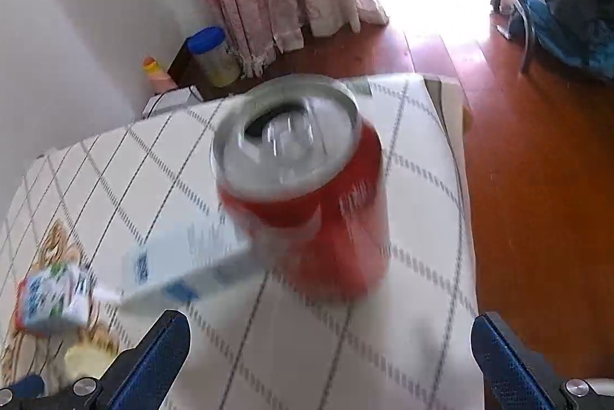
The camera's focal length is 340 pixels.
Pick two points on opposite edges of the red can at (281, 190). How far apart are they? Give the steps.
Real span ≈ 5.3 cm
Edges: (219, 196), (382, 182)
Span in pixels = √((382 − 219)² + (196 − 182)²) = 164 px
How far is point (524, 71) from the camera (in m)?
0.833
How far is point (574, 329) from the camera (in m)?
0.498
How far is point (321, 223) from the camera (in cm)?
10.3
